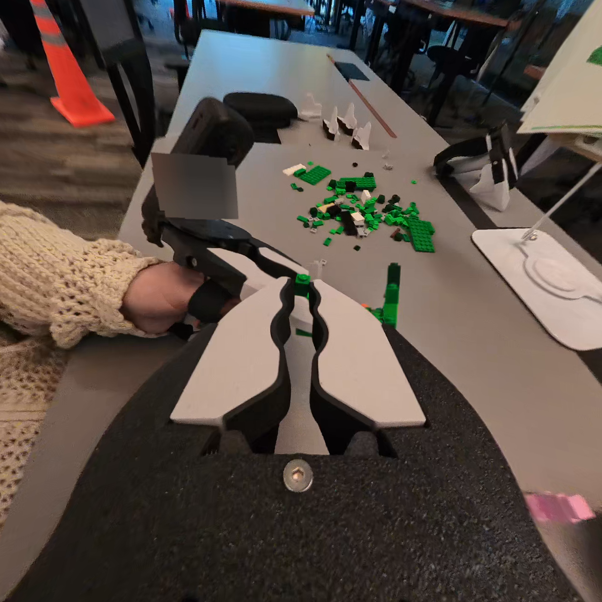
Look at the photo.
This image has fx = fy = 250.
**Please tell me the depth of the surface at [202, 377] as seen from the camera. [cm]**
Its depth is about 7.3 cm.

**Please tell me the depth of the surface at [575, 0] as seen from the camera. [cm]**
Its depth is about 301.4 cm.

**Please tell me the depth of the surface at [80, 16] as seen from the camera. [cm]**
Its depth is about 44.0 cm.

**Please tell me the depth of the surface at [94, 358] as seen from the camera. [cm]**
Its depth is about 23.8 cm.

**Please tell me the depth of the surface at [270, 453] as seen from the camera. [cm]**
Its depth is about 21.2 cm.

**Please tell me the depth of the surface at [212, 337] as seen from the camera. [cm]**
Its depth is about 8.8 cm.

